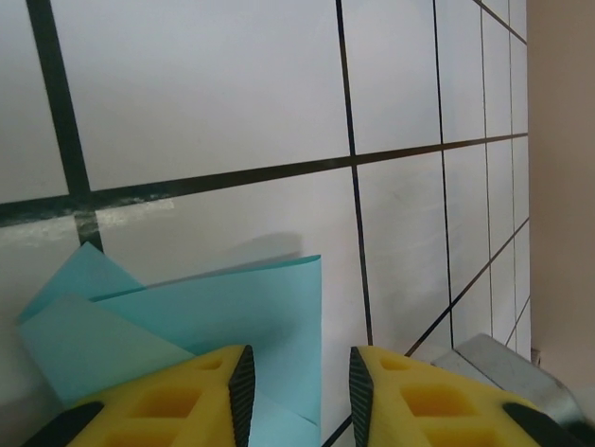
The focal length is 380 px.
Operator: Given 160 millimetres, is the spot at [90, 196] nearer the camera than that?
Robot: yes
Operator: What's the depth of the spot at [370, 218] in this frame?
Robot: Approximately 157 millimetres.
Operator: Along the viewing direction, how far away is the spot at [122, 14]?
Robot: 77 millimetres or so.
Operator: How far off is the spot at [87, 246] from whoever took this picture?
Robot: It's about 73 millimetres away.
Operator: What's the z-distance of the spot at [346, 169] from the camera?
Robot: It's 143 millimetres away.
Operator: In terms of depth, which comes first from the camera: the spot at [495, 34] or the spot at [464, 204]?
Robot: Looks like the spot at [464, 204].
